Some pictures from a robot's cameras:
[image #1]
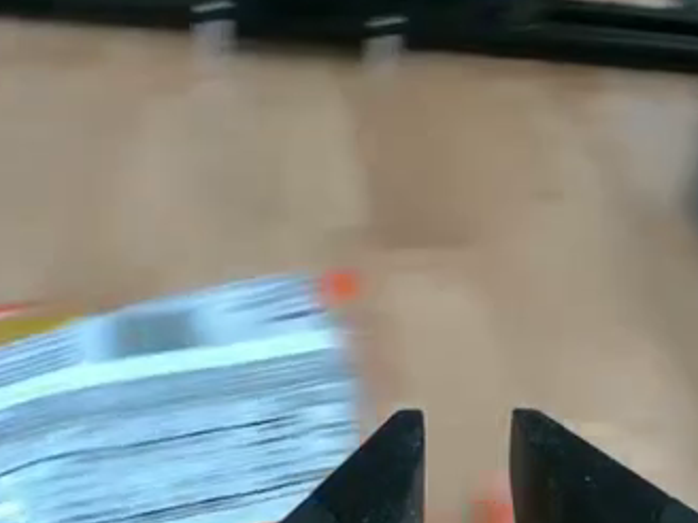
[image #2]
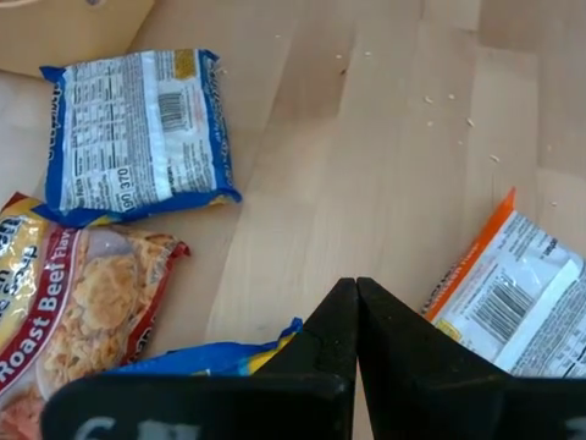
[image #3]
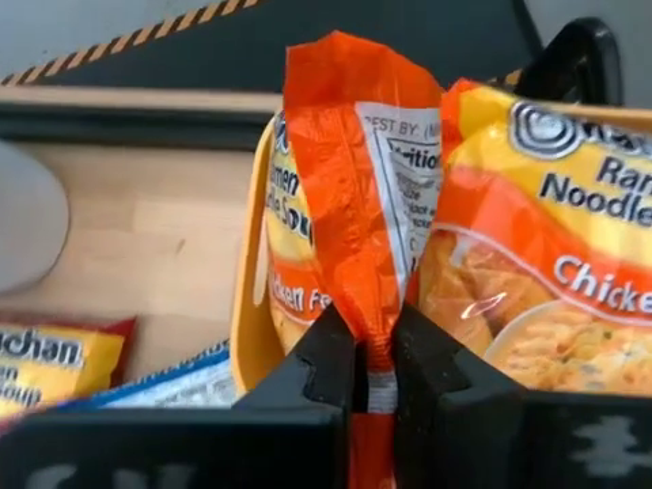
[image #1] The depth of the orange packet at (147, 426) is 0.202 metres.
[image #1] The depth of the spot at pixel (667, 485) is 0.238 metres.
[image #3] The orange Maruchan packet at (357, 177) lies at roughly 0.092 metres from the camera.
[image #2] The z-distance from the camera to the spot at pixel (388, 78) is 0.290 metres.
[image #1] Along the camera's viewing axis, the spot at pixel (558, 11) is 0.514 metres out.
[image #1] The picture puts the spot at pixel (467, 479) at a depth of 0.232 metres.
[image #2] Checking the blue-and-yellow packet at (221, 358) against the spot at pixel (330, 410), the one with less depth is the spot at pixel (330, 410).
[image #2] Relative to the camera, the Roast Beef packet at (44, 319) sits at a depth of 0.207 metres.
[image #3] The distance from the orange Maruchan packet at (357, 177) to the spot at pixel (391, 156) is 0.011 metres.
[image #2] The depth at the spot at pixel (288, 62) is 0.301 metres.
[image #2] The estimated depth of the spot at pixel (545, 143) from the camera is 0.261 metres.
